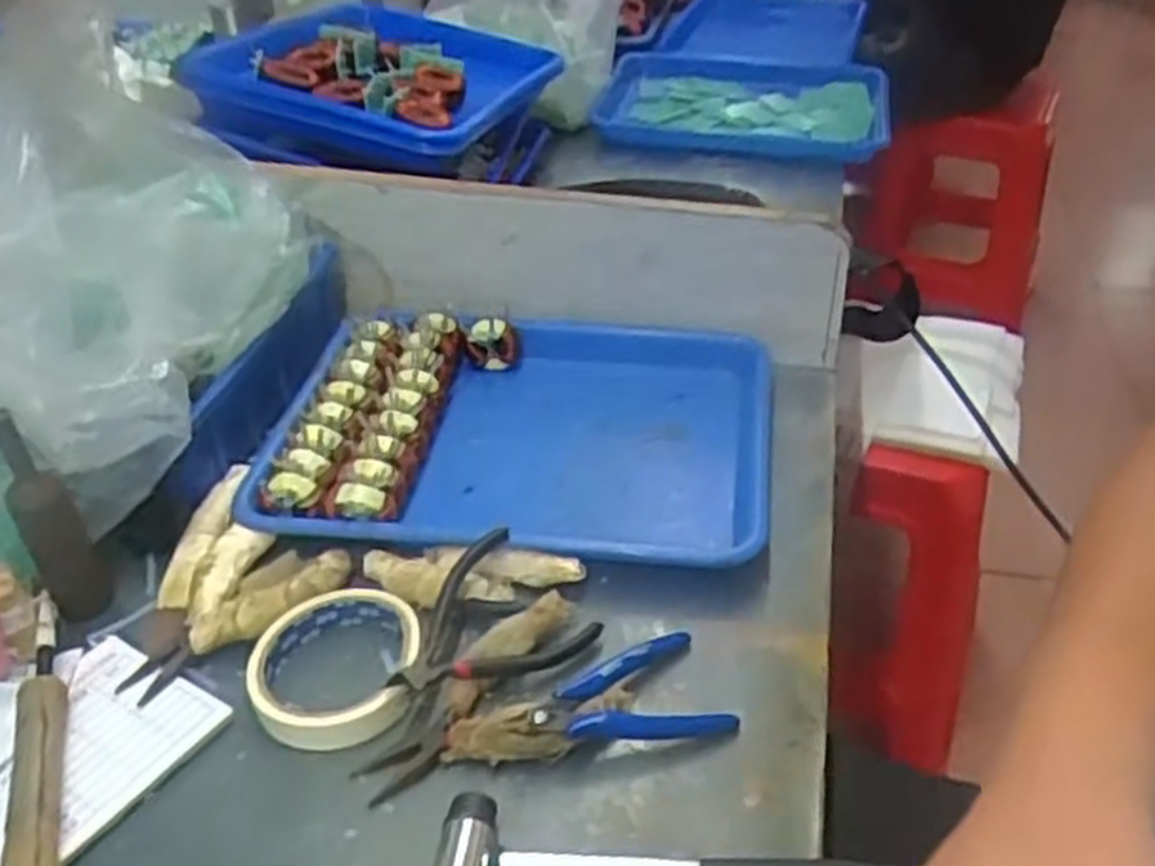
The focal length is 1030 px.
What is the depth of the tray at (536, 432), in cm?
71.3
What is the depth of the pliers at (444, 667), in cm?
56.5
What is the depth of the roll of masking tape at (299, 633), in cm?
55.7
